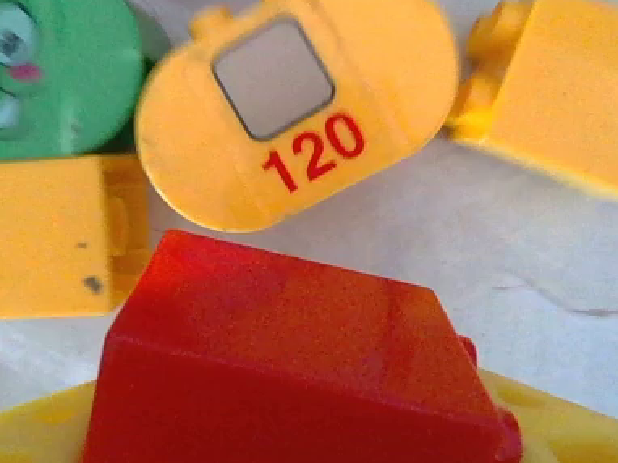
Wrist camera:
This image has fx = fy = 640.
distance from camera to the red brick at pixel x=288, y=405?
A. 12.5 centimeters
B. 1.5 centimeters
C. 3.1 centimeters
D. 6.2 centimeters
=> D. 6.2 centimeters
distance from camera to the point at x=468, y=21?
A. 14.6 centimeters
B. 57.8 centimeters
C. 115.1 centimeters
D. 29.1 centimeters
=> A. 14.6 centimeters
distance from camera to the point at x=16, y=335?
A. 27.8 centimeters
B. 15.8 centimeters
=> B. 15.8 centimeters
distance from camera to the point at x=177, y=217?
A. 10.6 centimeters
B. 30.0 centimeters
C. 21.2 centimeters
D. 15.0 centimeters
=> D. 15.0 centimeters
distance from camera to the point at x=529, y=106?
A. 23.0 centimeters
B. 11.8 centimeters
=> B. 11.8 centimeters
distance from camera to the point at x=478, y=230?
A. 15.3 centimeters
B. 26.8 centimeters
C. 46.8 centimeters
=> A. 15.3 centimeters
